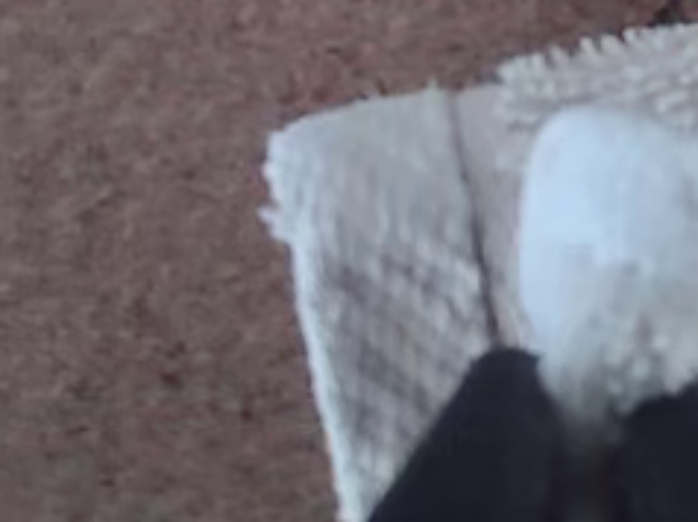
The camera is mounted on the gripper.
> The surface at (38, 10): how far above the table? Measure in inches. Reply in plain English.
Its height is 0.0 inches.
